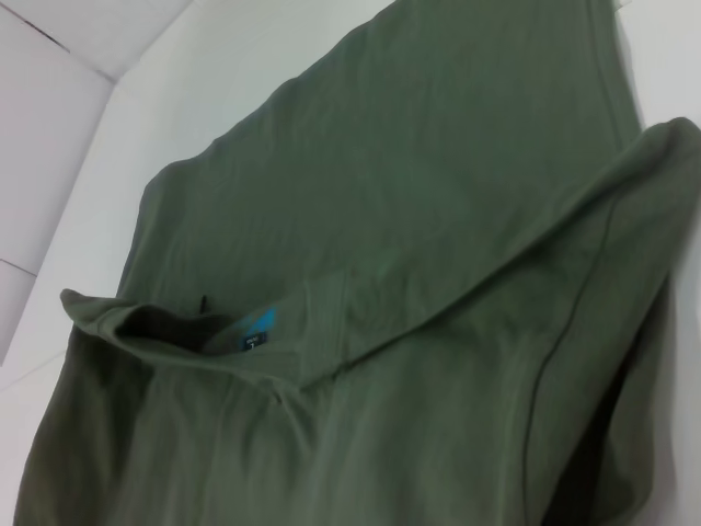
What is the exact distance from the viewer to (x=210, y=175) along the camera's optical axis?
0.638 m

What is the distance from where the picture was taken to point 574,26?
1.154 feet

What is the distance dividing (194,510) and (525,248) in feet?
0.805

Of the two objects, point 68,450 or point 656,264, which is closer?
point 656,264

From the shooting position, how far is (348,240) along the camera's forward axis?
0.409m

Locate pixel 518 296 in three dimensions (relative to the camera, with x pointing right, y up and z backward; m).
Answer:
(0.070, -0.013, -0.288)

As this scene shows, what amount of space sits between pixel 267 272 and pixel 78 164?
74.8 centimetres

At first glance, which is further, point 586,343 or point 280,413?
point 280,413

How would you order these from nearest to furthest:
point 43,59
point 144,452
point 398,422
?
point 398,422, point 144,452, point 43,59

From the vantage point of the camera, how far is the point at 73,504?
1.539 feet

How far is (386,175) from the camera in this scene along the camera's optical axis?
41.4 centimetres

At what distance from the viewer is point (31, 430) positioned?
0.673 meters

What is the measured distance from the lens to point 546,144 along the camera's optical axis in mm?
326

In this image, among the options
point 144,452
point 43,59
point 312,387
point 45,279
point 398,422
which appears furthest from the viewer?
point 43,59

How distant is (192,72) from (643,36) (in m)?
0.663

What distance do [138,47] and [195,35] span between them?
0.214m

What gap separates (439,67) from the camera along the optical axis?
1.409 feet

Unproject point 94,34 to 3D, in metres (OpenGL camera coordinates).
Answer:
(-0.421, 0.374, -1.078)

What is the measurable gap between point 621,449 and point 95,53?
3.643 feet

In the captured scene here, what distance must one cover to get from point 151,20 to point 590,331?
3.196 ft

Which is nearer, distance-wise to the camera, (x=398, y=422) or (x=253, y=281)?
(x=398, y=422)

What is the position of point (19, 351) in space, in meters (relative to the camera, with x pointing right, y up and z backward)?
(-0.429, -0.107, -0.852)

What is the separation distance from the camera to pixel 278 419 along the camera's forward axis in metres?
0.374
